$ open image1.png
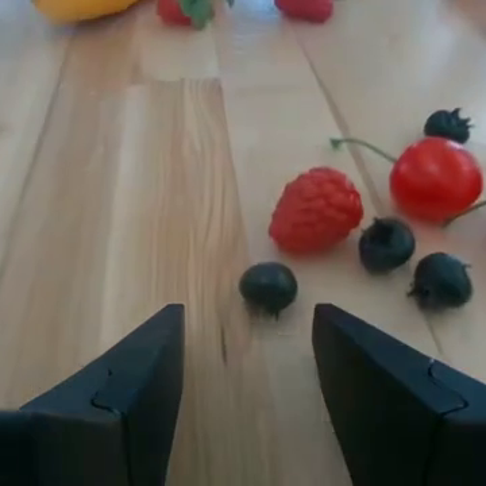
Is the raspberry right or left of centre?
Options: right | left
right
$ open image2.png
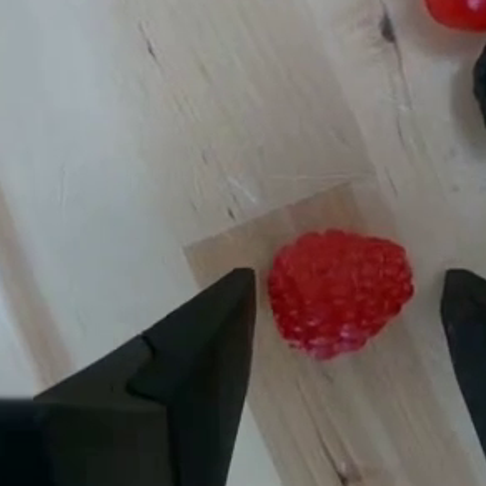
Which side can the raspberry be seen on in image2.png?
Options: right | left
right
